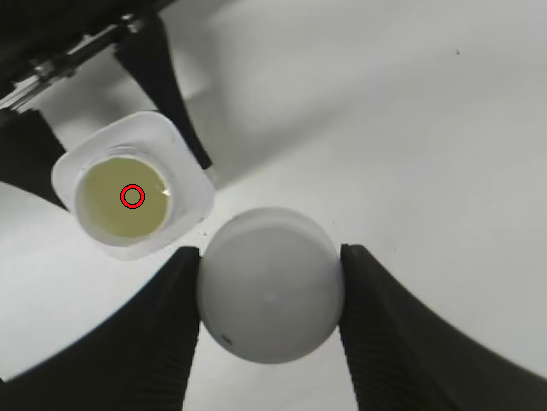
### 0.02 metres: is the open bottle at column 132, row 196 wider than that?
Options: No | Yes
Yes

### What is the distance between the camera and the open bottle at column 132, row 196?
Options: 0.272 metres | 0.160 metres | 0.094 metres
0.160 metres

